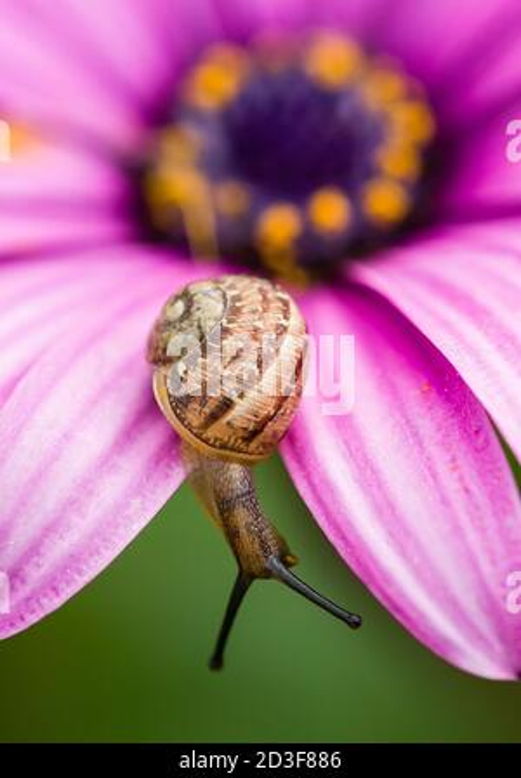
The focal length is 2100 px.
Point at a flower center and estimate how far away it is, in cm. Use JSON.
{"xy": [290, 153], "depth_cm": 12.1}
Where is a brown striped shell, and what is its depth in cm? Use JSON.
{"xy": [230, 365], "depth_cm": 9.8}
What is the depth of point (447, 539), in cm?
9.4
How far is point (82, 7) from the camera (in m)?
0.12
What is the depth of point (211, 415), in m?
0.10
